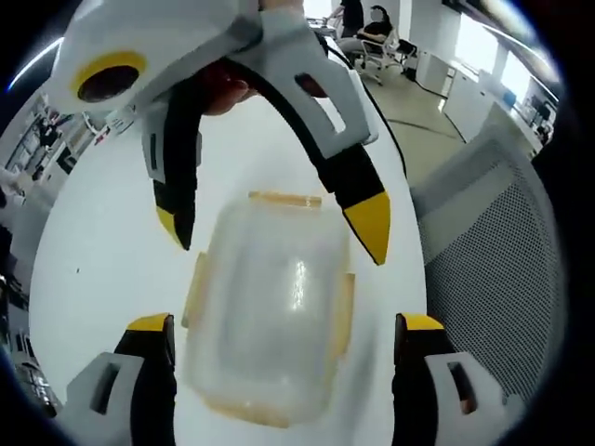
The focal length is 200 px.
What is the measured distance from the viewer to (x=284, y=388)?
14.9cm

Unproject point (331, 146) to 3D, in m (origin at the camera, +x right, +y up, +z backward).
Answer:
(0.016, 0.033, -0.076)

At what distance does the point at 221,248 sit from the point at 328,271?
12.9cm

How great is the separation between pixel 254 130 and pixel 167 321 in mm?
347

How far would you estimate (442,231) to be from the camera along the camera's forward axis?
0.211 meters

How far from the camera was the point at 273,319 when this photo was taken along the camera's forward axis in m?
0.187

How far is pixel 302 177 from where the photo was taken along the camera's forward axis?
0.272m

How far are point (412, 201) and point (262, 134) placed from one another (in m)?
0.277

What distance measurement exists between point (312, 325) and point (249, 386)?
98mm

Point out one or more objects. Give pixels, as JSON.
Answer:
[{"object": "white table", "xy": [102, 232]}]

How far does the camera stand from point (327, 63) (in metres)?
0.056

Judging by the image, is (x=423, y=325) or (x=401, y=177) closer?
(x=423, y=325)

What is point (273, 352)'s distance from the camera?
16.9cm

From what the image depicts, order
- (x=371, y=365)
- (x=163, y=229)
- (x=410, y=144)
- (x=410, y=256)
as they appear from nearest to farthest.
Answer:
1. (x=371, y=365)
2. (x=410, y=256)
3. (x=163, y=229)
4. (x=410, y=144)

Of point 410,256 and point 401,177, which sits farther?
point 401,177

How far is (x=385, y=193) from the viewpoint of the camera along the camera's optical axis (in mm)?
83

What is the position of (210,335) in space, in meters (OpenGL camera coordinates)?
(-0.091, -0.121, -0.178)

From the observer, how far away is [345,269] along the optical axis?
0.207 metres
